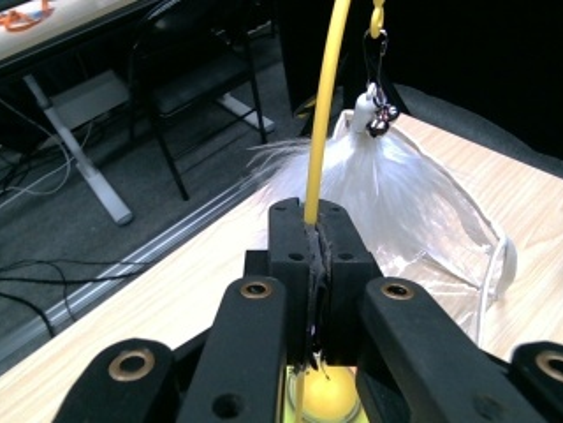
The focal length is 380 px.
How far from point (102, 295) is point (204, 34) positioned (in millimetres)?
945

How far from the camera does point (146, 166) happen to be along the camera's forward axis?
173.2 centimetres

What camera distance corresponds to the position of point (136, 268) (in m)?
1.361

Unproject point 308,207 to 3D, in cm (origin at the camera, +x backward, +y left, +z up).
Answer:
(-10.5, -0.7, 0.1)

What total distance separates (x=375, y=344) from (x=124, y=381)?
0.045 metres

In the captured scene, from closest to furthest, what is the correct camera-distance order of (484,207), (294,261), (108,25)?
(294,261) < (484,207) < (108,25)

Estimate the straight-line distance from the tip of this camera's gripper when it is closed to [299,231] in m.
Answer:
0.017

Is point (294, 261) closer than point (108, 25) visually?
Yes

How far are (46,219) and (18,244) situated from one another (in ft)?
0.470

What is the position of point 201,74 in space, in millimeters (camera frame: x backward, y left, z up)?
(-1353, 286, 487)

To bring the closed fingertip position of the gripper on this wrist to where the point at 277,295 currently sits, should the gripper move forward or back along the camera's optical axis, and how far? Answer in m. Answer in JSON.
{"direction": "back", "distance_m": 0.043}

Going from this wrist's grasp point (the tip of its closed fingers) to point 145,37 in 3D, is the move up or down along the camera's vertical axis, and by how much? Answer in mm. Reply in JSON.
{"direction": "up", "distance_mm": 493}

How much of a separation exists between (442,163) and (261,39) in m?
2.118

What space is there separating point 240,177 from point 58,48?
0.807 metres

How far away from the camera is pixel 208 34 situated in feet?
4.184

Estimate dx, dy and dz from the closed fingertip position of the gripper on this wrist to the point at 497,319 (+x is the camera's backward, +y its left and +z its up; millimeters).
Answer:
(-320, -236, -114)

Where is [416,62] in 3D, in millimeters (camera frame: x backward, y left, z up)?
(-1673, -585, 648)

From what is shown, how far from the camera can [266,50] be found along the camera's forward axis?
2.321m

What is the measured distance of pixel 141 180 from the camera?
1.675 m

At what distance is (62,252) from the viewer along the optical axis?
145.5 centimetres

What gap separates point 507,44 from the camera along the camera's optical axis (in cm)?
129.0

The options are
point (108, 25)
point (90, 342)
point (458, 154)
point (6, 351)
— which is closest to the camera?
point (90, 342)

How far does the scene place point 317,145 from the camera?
9.8cm

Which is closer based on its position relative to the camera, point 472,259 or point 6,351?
point 472,259

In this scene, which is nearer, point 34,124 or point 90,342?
point 90,342

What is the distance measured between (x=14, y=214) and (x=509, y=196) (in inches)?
72.93

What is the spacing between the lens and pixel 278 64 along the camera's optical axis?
7.193 ft
